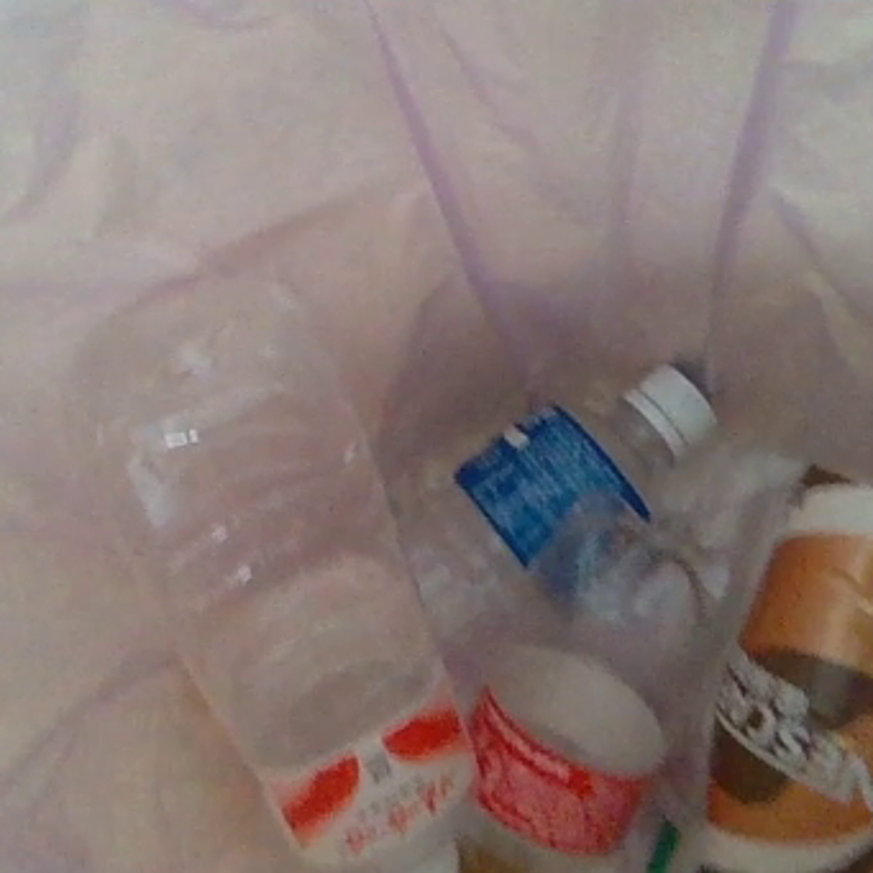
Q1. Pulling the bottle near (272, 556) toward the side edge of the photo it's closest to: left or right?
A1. left

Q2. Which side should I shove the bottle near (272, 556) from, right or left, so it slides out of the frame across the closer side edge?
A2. right

